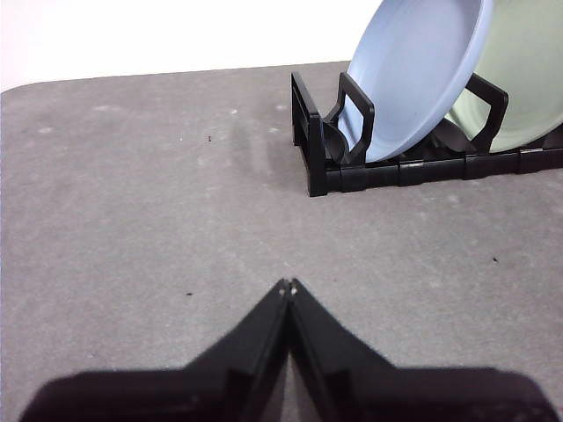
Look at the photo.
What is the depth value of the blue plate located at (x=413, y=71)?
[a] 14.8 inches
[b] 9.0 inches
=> a
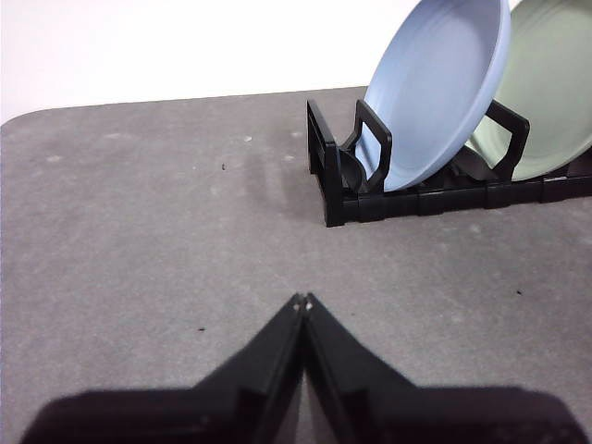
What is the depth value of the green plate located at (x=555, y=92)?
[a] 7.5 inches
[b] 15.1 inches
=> b
